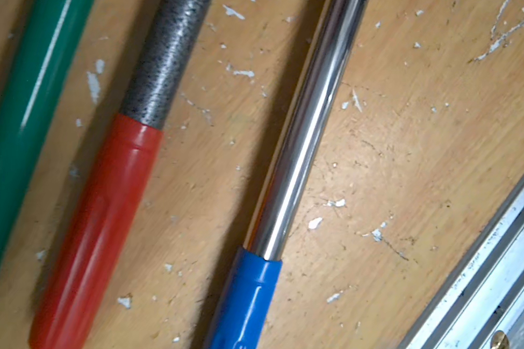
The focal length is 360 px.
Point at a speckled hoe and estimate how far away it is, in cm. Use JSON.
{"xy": [180, 17], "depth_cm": 16.1}
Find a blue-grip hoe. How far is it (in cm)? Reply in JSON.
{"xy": [314, 84], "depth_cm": 18.6}
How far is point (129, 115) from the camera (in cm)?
16.2
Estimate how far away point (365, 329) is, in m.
0.231
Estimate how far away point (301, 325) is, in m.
0.221
